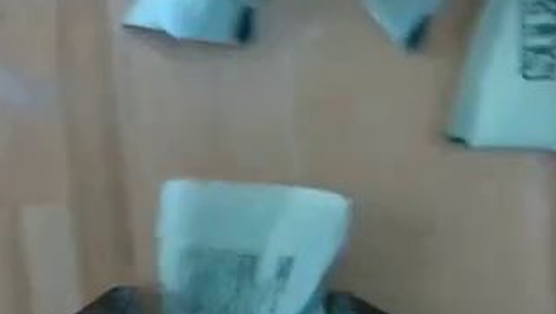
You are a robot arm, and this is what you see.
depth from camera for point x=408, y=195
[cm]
11.6 centimetres
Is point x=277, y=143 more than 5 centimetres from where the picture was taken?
yes
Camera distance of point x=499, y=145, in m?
0.120 metres
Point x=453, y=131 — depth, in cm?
11.8 centimetres
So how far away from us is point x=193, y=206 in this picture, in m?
0.102 metres
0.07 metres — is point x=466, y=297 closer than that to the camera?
no
